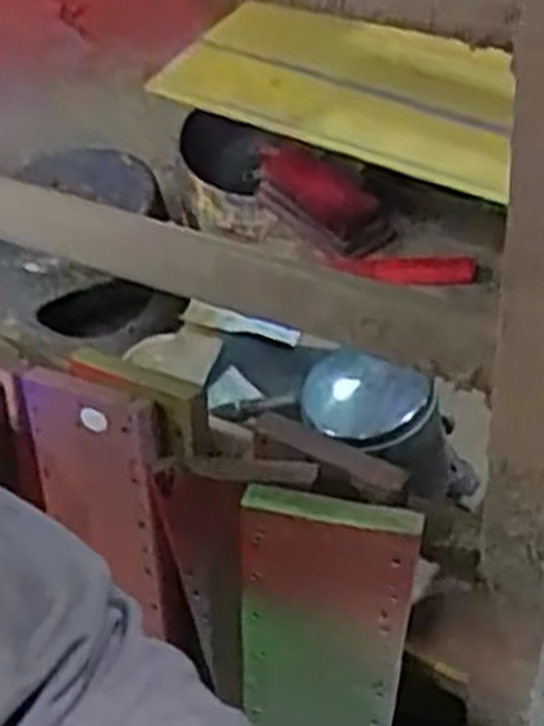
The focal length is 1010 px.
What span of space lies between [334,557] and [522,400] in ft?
0.488

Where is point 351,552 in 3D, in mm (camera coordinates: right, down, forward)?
(40, 96, 500)

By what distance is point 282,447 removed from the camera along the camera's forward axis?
21.05 inches

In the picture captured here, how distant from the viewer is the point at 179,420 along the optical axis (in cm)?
58.4

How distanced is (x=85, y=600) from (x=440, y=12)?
8.55 inches

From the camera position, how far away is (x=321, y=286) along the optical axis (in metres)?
0.456

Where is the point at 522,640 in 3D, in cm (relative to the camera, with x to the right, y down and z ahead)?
(13.6, 15.0, 52.5)

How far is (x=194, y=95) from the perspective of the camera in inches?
33.91

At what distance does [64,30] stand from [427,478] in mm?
1654

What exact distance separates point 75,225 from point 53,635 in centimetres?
24.3

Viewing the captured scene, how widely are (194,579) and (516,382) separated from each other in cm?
24.9

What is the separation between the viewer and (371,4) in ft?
1.140

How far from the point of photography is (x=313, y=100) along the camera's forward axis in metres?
0.856

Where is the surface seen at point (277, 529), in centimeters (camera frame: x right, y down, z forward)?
(0.3, 8.4, 50.5)

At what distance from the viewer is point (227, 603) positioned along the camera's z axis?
1.862ft

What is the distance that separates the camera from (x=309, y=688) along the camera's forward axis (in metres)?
0.571

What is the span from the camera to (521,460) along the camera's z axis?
16.62 inches

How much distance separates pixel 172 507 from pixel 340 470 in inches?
3.76
